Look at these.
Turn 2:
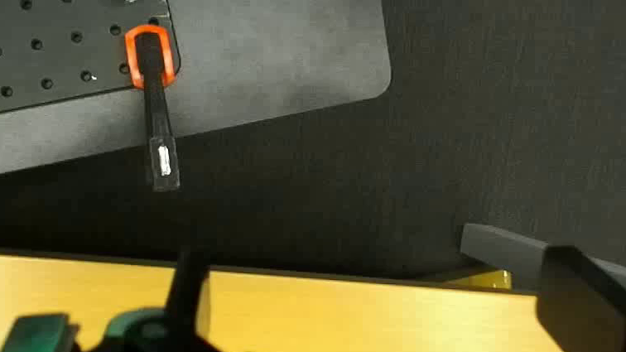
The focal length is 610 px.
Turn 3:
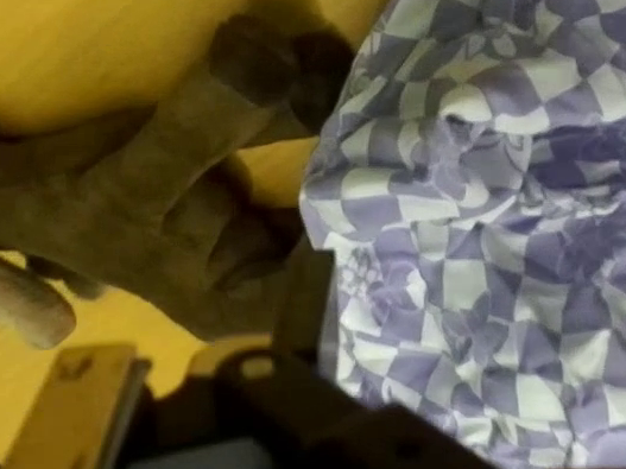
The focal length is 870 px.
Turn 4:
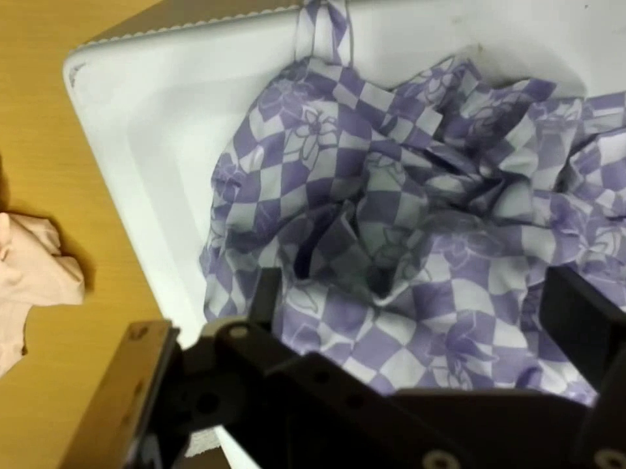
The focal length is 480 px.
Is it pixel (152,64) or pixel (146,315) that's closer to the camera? Pixel (152,64).
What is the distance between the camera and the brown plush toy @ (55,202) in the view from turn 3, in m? 0.30 metres.
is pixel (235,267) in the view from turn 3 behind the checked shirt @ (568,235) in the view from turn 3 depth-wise Yes.
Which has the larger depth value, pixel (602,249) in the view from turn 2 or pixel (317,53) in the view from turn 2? Pixel (602,249) in the view from turn 2.
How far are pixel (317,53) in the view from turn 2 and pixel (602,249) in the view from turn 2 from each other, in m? 1.45 metres.
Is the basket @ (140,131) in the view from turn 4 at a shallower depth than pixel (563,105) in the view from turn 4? No.
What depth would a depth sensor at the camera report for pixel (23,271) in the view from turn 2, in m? 0.56 metres.
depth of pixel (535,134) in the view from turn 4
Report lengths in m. 0.20 metres.
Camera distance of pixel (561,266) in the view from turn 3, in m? 0.23 metres.
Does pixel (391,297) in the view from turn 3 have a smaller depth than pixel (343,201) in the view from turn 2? Yes.
